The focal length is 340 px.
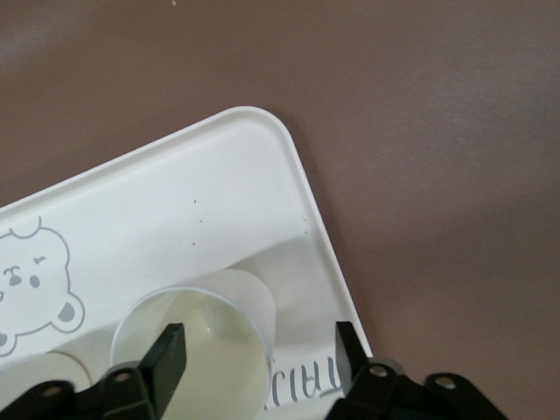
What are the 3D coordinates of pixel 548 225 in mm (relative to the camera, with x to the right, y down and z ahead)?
(165, 9, 207)

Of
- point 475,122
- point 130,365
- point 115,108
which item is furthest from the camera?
point 115,108

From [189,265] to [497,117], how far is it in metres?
0.222

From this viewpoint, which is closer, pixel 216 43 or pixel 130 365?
pixel 130 365

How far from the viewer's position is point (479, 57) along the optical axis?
0.208 m

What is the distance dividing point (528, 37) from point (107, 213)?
29.9 centimetres

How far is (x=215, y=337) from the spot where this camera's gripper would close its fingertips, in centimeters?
6.9

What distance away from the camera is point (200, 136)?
0.230 m

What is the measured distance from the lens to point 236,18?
22.7 cm

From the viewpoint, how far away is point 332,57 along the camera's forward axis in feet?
0.721

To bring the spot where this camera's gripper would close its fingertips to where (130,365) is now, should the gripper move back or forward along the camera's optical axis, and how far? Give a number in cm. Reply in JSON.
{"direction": "back", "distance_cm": 4.6}

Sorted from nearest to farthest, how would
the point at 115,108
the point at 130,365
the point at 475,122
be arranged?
the point at 130,365 < the point at 475,122 < the point at 115,108

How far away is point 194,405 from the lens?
0.539 feet

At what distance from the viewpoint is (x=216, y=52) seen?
22.9 centimetres

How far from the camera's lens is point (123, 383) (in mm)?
106

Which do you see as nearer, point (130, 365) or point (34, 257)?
point (130, 365)

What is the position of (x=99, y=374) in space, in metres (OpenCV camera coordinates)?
(-0.136, 0.121, 0.250)

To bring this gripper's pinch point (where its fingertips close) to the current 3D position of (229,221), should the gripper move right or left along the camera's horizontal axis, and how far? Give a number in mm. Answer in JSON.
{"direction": "left", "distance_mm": 25}

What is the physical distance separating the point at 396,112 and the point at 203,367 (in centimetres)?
19.5

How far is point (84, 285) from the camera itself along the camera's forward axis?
0.816 ft

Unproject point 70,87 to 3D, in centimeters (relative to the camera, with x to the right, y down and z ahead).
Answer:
(-15.4, -9.0, 24.4)

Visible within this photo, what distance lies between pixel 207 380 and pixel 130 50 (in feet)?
0.731

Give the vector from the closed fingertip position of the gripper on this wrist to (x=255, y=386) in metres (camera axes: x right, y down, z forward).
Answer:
(-0.003, 0.029, 0.007)

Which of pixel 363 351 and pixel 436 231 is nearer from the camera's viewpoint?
pixel 363 351

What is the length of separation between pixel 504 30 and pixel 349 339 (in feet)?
0.684

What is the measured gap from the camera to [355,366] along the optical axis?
0.117 m

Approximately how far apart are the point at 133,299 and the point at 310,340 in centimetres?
13.0
